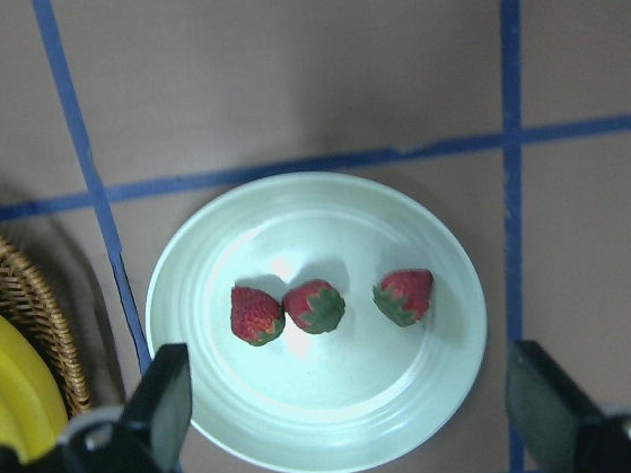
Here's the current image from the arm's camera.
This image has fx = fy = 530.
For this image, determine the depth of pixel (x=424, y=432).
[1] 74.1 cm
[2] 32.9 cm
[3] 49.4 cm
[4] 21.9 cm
2
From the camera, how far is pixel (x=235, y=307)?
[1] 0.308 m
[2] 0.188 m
1
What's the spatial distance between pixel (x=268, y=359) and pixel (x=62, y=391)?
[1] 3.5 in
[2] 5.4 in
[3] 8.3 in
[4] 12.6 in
2
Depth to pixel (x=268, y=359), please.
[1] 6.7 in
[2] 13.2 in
2
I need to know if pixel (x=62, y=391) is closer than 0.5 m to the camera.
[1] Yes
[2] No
1
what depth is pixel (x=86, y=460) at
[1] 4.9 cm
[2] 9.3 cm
2
